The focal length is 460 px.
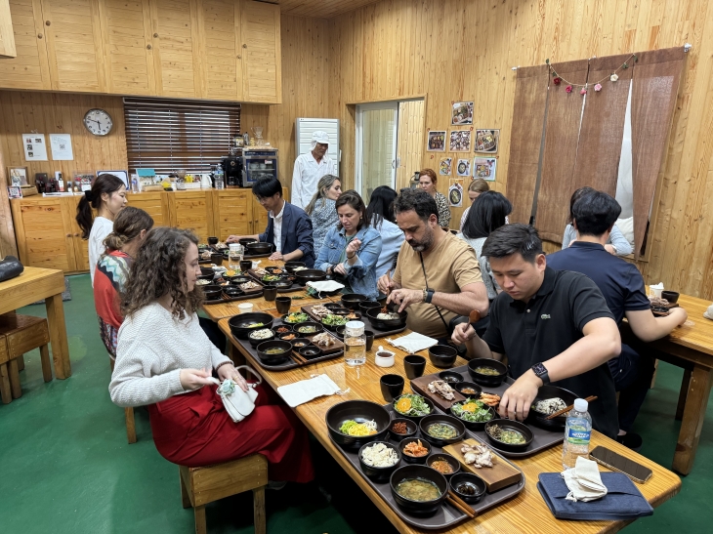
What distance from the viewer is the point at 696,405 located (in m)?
2.52

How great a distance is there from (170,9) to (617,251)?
21.1ft

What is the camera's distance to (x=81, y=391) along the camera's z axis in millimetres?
3477

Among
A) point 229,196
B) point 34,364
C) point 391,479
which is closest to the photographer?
point 391,479

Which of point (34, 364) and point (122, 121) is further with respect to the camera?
point (122, 121)

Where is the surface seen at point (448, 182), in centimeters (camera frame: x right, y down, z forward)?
(124, -114, 619)

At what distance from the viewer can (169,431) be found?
1.86 metres

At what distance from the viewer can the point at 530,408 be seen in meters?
1.59

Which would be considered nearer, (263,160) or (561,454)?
(561,454)

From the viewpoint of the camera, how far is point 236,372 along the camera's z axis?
211cm

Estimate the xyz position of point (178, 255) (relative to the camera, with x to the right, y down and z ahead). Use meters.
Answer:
(-0.71, -0.05, 1.85)

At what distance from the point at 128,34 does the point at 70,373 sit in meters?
4.77

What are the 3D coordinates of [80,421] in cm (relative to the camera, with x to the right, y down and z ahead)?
(-186, 104, 311)

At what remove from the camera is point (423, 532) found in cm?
117

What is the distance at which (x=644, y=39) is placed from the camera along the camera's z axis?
4117 mm

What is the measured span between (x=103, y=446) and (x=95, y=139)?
529 cm

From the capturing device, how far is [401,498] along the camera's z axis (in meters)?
1.20

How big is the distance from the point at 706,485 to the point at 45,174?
25.3 feet

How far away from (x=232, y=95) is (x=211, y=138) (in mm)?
850

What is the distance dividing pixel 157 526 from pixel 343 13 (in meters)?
7.93

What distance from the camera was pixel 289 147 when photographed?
8.27m

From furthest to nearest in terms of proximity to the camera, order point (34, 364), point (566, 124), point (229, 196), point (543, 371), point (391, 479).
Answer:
point (229, 196) → point (566, 124) → point (34, 364) → point (543, 371) → point (391, 479)

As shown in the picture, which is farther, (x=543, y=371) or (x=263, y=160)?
(x=263, y=160)
